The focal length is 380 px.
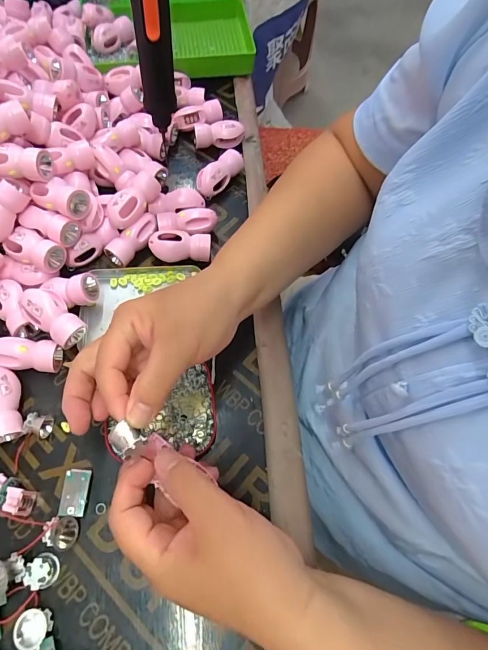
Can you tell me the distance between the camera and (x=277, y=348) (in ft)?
1.258

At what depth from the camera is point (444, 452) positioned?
8.48 inches

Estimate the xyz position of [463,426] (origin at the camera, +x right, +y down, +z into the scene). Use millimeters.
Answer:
(109, 51, 208)

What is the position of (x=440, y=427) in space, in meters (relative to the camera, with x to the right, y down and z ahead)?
(0.102, 0.053, 0.216)

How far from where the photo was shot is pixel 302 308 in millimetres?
445

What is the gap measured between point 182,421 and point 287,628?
6.88 inches

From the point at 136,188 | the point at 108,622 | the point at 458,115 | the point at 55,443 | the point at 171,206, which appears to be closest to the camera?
the point at 458,115

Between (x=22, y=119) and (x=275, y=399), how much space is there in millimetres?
361

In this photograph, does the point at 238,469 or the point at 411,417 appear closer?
the point at 411,417

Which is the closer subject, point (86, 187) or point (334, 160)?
point (334, 160)

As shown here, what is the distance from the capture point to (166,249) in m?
0.397

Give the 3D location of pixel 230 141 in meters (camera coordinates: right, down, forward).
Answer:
(-0.021, -0.244, 0.487)

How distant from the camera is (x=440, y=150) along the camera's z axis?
0.224 m

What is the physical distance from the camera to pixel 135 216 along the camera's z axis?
1.269ft

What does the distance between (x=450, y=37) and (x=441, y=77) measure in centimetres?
2.1

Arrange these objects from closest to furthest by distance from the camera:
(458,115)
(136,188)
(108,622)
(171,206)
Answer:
(458,115) → (108,622) → (136,188) → (171,206)

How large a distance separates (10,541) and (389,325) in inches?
13.12

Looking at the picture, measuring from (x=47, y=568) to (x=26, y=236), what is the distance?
29.1cm

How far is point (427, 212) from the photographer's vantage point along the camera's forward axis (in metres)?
0.228

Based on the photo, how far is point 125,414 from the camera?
24.1cm

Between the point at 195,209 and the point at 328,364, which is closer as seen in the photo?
the point at 328,364

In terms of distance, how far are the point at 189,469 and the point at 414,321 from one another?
6.44 inches

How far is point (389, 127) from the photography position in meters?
0.290
